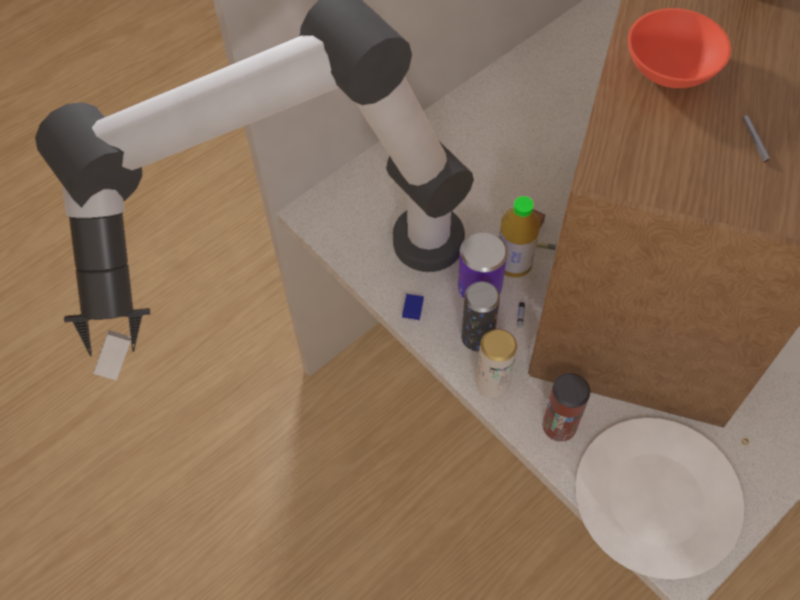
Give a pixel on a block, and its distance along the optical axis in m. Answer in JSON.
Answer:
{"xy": [112, 355], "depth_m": 1.194}

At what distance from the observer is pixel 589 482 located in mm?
1321

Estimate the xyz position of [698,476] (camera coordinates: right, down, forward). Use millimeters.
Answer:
(438, 259, 1332)

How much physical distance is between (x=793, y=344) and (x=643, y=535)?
365 mm

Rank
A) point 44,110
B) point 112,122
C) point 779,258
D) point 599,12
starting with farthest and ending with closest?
point 44,110, point 599,12, point 112,122, point 779,258

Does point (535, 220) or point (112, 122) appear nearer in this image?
point (112, 122)

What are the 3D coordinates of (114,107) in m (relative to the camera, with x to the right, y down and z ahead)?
(-0.815, -0.550, 2.594)

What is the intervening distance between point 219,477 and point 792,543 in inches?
48.99

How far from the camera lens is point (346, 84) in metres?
1.041

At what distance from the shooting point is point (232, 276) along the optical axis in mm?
2295

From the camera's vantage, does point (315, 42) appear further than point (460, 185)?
No

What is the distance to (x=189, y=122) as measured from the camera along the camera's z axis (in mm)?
1080

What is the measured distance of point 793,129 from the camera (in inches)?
41.96

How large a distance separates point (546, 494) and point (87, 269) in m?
1.203

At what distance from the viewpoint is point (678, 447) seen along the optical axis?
135.1 centimetres

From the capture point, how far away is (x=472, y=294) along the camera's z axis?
134.9cm

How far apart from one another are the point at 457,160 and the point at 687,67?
37.5cm

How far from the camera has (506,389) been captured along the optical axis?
1395 mm
